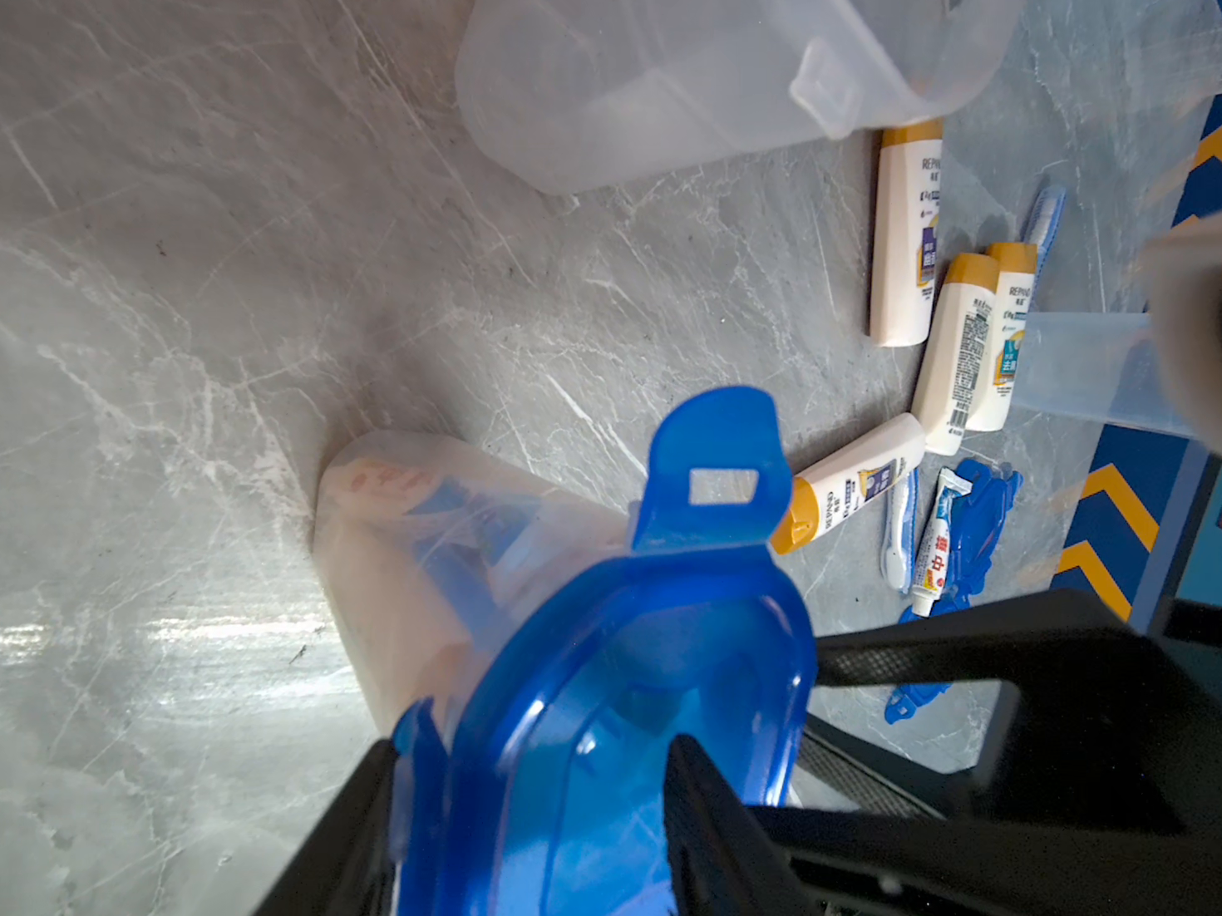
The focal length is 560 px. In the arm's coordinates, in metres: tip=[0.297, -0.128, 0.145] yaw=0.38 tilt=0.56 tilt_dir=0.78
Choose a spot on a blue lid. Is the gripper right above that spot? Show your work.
Blue lid: pixel (667, 645)
Spot straight below the gripper: (537, 767)
Error right in the picture ≈ 0.017 m
Error up in the picture ≈ 0.022 m
Picture right, in the arm's axes = (cos(yaw), sin(yaw)) = (cos(0.38), sin(0.38)) = (0.929, 0.371)
Picture up, in the arm's axes = (-sin(yaw), cos(yaw)) = (-0.371, 0.929)
Move = error right * picture right + error up * picture up = 0.017 * (0.929, 0.371) + 0.022 * (-0.371, 0.929) = (0.008, 0.027) m
Goal = tip + move = (0.297, -0.128) + (0.008, 0.027) = (0.305, -0.101) m
Length of the move = sqrt(0.008^2 + 0.027^2) = 0.028 m
Lined up (within 0.02 m)? 0.028 >= 0.02, so no
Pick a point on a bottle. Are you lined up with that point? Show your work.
Bottle: pixel (912, 146)
Spot straight below the gripper: (537, 767)
Error right in the picture ≈ 0.289 m
Error up in the picture ≈ 0.141 m
Picture right, in the arm's axes = (cos(yaw), sin(yaw)) = (cos(0.38), sin(0.38)) = (0.929, 0.371)
Picture up, in the arm's axes = (-sin(yaw), cos(yaw)) = (-0.371, 0.929)
Move = error right * picture right + error up * picture up = 0.289 * (0.929, 0.371) + 0.141 * (-0.371, 0.929) = (0.216, 0.238) m
Goal = tip + move = (0.297, -0.128) + (0.216, 0.238) = (0.513, 0.110) m
Length of the move = sqrt(0.216^2 + 0.238^2) = 0.321 m
Lined up (within 0.02 m)? 0.321 >= 0.02, so no
